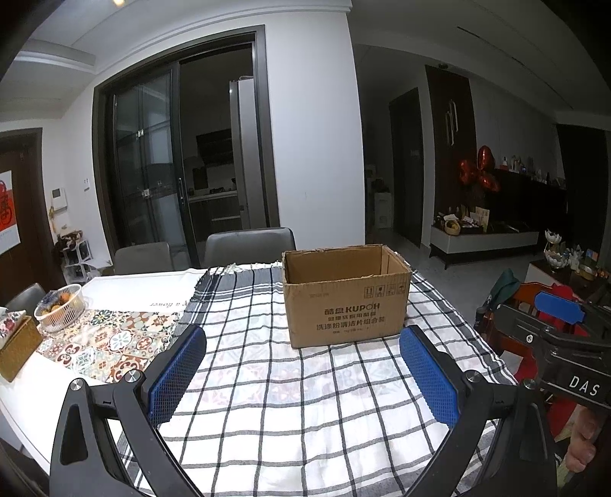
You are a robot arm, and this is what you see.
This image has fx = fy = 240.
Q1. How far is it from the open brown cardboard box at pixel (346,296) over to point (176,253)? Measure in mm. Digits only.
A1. 1738

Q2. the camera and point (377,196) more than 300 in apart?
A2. Nope

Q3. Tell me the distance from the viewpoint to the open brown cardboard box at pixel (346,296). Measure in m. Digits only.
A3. 0.395

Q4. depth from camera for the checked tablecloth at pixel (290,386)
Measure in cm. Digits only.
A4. 35.5

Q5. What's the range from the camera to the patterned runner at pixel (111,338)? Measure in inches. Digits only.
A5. 17.9

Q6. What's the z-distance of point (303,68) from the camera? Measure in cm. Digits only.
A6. 115.7

